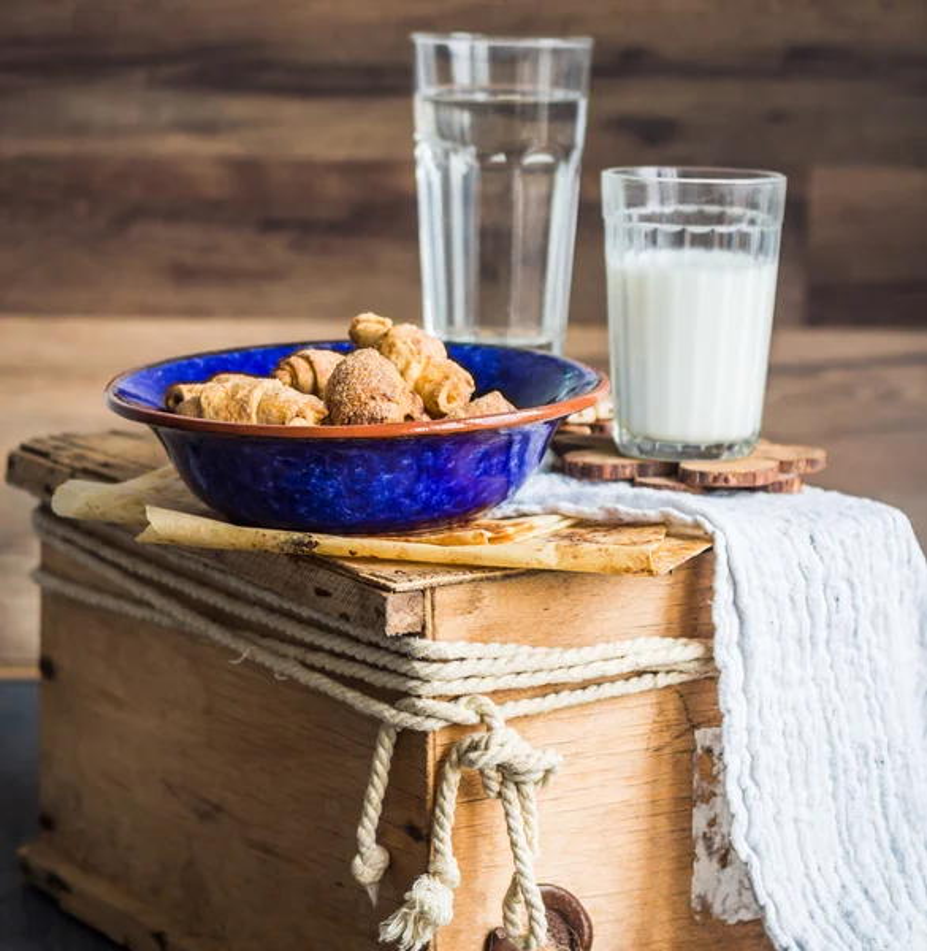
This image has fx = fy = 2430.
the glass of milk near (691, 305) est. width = 65 mm
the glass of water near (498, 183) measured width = 70 mm
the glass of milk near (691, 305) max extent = 115 mm
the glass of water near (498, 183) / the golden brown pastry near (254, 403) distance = 231 mm
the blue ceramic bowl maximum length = 178 mm
